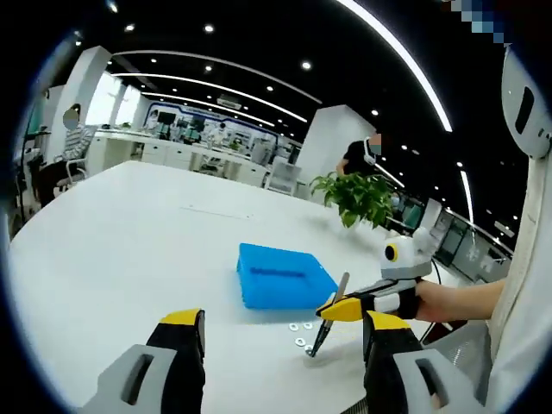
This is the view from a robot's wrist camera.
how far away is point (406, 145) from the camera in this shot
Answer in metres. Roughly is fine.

The camera is 3.13 metres from point (406, 145).

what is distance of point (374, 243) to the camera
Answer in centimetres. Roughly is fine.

Estimated at 97 centimetres.

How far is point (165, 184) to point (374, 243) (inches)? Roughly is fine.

They're about 44 inches apart.

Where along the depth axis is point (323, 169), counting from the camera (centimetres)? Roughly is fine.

Looks like 304 centimetres.

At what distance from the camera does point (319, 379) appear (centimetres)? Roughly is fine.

I'd say 18 centimetres.

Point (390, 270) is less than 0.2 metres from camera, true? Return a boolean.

false

